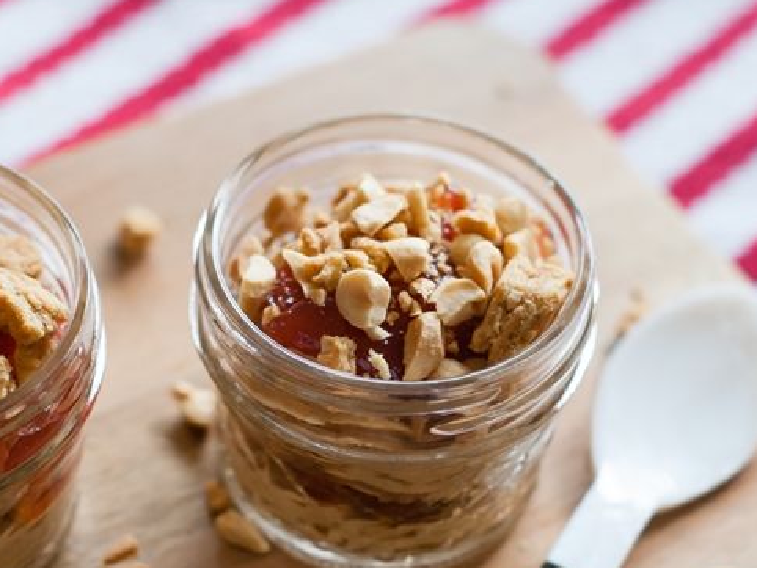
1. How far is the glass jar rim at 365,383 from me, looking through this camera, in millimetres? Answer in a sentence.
From the lens, the glass jar rim at 365,383 is about 373 millimetres away.
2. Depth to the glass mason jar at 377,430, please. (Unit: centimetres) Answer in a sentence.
From the viewpoint of this photo, the glass mason jar at 377,430 is 38.1 centimetres away.
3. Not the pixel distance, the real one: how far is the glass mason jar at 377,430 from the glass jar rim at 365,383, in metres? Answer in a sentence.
From the glass mason jar at 377,430 to the glass jar rim at 365,383 it is 0.012 metres.
